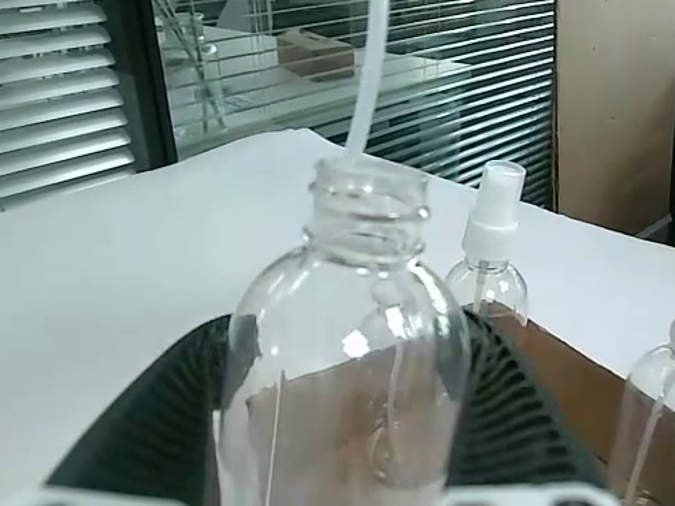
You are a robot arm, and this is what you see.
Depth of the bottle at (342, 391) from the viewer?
107 millimetres
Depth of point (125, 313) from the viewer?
469 millimetres
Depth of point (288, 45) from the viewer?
809 millimetres
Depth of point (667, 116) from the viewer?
1289 millimetres
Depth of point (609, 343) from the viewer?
399 millimetres
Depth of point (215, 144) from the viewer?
793 millimetres
